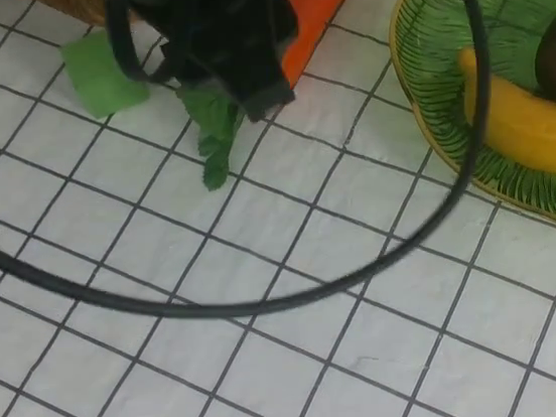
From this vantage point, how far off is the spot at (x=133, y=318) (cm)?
The depth is 50.4 cm.
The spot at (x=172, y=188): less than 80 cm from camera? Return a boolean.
True
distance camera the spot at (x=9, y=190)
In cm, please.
Estimated at 55.6 cm.
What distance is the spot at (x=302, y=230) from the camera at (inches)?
Its depth is about 20.1 in.
